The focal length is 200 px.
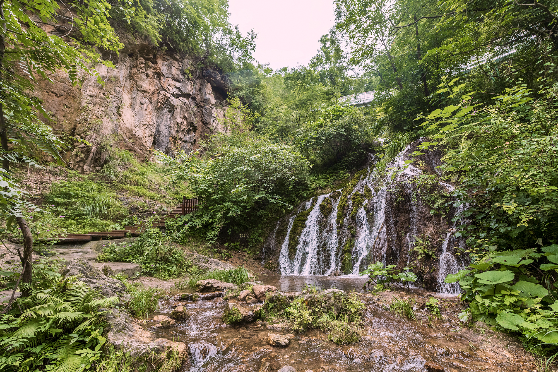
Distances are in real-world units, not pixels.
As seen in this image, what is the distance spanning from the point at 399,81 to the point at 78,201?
14585 mm

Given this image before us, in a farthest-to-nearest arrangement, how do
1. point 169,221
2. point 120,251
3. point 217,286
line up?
point 169,221
point 120,251
point 217,286

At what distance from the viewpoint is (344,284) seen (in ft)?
18.1

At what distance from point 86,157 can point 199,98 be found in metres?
9.61

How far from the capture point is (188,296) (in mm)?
4211

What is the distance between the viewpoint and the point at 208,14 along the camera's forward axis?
16.0 meters

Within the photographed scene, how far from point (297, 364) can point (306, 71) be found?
1763 centimetres

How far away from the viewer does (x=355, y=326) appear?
3002 mm

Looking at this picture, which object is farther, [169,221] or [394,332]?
[169,221]

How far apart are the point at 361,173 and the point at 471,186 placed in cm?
578

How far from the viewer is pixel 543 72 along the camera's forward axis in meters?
4.26

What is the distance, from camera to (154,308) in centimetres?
351

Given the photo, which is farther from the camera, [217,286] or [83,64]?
[217,286]

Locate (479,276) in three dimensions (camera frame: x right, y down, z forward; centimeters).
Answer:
(279, 127, 282)

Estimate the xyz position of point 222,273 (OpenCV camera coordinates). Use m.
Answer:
(-1.54, 2.37, 5.52)

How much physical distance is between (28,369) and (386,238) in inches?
277

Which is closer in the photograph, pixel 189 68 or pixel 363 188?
pixel 363 188

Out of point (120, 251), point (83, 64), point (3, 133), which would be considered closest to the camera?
point (3, 133)

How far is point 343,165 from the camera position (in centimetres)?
1151

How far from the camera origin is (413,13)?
302 inches

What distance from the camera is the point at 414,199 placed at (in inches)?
236

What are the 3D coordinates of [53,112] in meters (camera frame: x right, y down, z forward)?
(-9.34, -3.03, 8.38)

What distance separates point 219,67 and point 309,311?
2062cm
